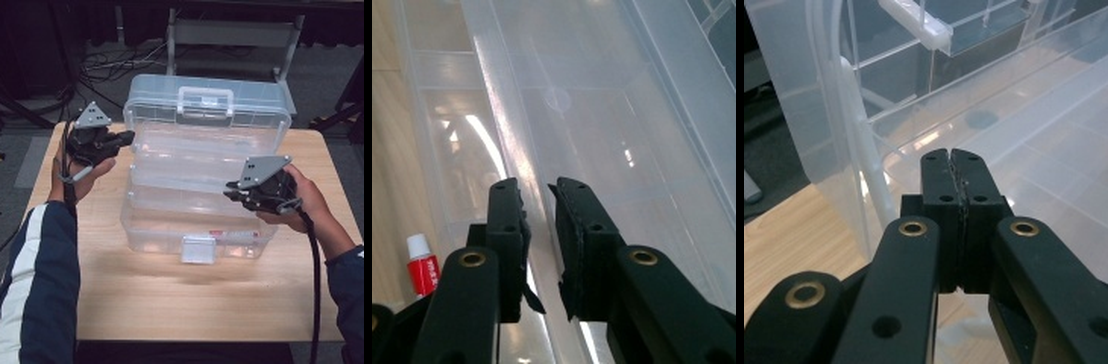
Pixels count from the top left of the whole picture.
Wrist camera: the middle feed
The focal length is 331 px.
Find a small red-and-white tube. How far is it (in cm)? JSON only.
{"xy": [424, 269], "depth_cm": 23.2}
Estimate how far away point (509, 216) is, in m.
0.09
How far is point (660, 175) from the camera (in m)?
0.23
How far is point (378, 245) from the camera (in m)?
0.25
